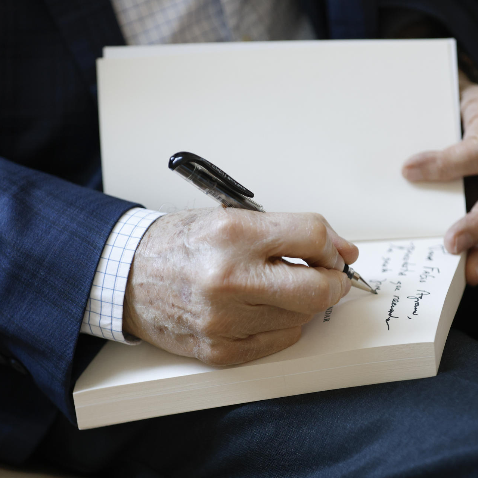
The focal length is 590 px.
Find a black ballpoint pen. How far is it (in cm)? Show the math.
Position in the image: (231, 194)
Edge pixels: (173, 154), (375, 292)
Size in the image = sqrt((375 - 173)^2 + (292 - 154)^2) = 245 px
True size: about 12.2 cm
Distance from the camera = focal length * true size / size in the image = 590 * 12.2 / 245 = 29.4 cm
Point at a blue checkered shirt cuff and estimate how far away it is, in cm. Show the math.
Position in the image: (115, 276)
Edge pixels: (97, 335), (136, 208)
Size in the image = sqrt((136 - 97)^2 + (335 - 208)^2) = 133 px
True size: about 7.2 cm
Distance from the camera = focal length * true size / size in the image = 590 * 7.2 / 133 = 31.9 cm
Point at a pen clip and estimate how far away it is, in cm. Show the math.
Position in the image: (210, 170)
Edge pixels: (173, 154), (254, 194)
Size in the image = sqrt((254 - 173)^2 + (194 - 154)^2) = 90 px
True size: about 4.4 cm
Distance from the camera = focal length * true size / size in the image = 590 * 4.4 / 90 = 28.8 cm
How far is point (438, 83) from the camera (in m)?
0.417
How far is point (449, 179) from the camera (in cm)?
40.9
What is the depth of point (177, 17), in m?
0.460
